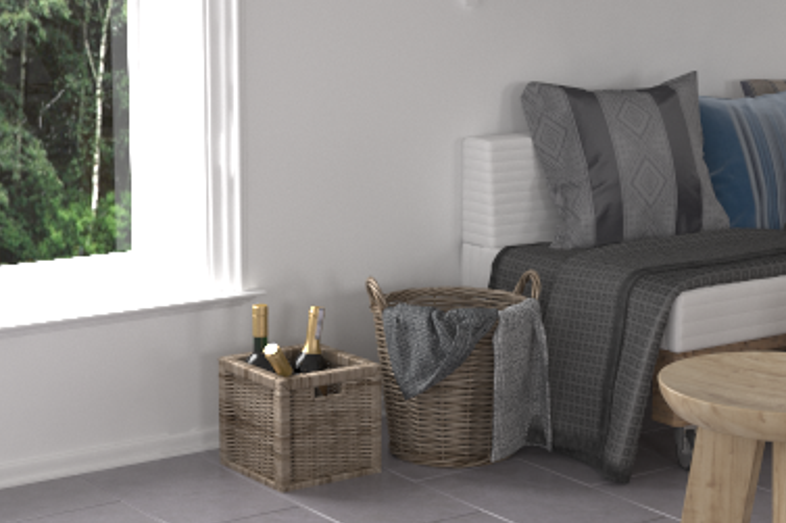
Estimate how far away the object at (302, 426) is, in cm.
421.6
